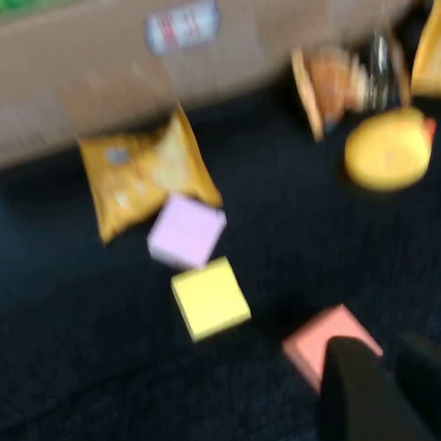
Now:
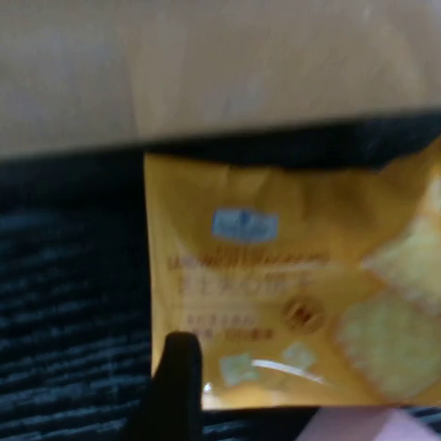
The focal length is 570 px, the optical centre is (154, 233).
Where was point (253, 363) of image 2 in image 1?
[125, 201]
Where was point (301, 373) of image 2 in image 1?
[142, 200]
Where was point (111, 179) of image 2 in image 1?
[62, 156]
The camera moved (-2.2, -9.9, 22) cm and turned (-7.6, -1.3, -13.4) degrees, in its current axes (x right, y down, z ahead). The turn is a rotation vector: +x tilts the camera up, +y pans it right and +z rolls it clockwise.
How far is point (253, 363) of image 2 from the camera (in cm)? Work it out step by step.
Same point in image 1: (125, 201)
Lens distortion: small
With the camera's turn undone = (125, 201) rotated by (7.6, 1.3, 13.4) degrees = (155, 120)
Disparity in y = 120 − 363 = -243 px
Pixels from centre = 120 − 233 = -113 px
Depth = (focal length × move down − pixels from centre × move ahead) / disparity = (570 × (-9.9) − (-113) × 22) / (-243) = (-5643 − (-2486)) / (-243) = -3157 / (-243) = 13.0 cm
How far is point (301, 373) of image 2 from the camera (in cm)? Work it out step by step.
Same point in image 1: (142, 200)
Lens distortion: small
With the camera's turn undone = (142, 200) rotated by (7.6, 1.3, 13.4) degrees = (172, 123)
Disparity in y = 123 − 373 = -250 px
Pixels from centre = 123 − 233 = -110 px
Depth = (focal length × move down − pixels from centre × move ahead) / disparity = (570 × (-9.9) − (-110) × 22) / (-250) = (-5643 − (-2420)) / (-250) = -3223 / (-250) = 12.9 cm
